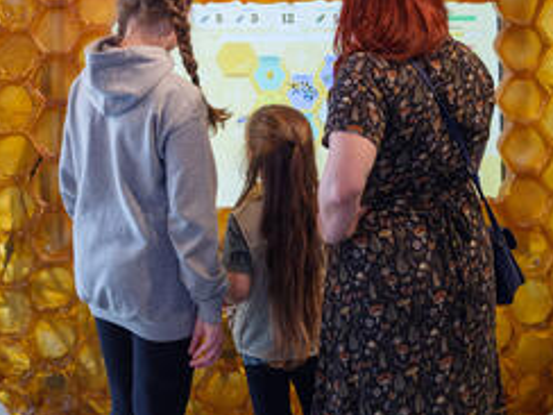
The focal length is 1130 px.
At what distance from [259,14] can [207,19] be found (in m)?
0.12

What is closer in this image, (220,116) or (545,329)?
(220,116)

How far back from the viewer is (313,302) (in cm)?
228

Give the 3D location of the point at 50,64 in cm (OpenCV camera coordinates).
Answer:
(-52, -33, 259)

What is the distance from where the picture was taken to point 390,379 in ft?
6.52

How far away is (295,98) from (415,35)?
2.43 feet

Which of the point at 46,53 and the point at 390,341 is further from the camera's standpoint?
the point at 46,53

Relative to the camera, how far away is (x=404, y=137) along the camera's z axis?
1913 millimetres

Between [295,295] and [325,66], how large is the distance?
2.05 feet

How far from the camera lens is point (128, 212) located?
2.00 m

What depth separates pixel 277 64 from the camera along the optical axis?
2.62 meters

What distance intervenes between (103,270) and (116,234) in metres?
0.07

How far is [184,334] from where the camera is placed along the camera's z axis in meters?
2.05

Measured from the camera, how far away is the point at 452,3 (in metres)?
2.58

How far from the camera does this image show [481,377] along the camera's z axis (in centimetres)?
207

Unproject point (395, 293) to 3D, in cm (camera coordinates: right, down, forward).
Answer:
(20, 15, 196)

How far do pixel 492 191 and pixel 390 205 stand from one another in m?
0.75

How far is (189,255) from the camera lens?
1.98m

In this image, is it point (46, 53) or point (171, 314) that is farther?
point (46, 53)

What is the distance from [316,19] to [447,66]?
693 millimetres

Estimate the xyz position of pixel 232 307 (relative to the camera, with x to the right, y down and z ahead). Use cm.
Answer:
(-9, 21, 236)
